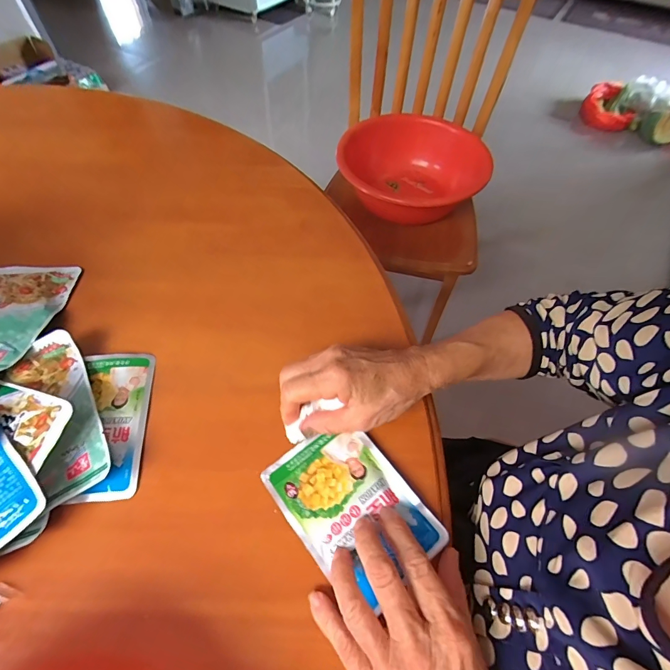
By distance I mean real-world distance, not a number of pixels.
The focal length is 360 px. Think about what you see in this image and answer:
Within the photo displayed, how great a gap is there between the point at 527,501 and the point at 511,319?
15.8 cm

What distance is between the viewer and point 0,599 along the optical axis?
249 millimetres

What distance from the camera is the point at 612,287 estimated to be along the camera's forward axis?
75.43 inches

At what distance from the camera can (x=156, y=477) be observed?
295mm

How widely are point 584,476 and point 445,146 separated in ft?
3.054

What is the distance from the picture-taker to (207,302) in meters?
0.390

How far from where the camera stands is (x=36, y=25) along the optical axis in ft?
5.874

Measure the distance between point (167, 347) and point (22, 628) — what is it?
220 mm

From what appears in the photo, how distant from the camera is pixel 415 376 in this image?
28.1cm

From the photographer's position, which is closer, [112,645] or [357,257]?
[112,645]

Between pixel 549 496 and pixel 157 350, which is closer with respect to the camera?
pixel 549 496

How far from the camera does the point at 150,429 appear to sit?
31.4 centimetres

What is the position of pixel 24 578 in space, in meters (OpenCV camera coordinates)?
(-0.218, 0.171, 0.256)

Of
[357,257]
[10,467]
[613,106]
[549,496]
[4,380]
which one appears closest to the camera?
[549,496]

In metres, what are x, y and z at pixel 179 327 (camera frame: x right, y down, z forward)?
(-0.158, -0.007, 0.371)

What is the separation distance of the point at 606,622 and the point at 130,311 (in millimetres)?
433

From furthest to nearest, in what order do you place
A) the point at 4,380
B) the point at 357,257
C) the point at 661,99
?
the point at 661,99 → the point at 357,257 → the point at 4,380

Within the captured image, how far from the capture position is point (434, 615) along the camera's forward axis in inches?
8.48

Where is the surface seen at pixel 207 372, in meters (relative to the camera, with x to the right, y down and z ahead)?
(-0.120, 0.036, 0.346)

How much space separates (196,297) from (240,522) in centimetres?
22.8

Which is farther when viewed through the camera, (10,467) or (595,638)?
(10,467)

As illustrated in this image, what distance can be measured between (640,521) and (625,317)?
0.533 feet

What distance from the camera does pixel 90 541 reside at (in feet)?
0.880
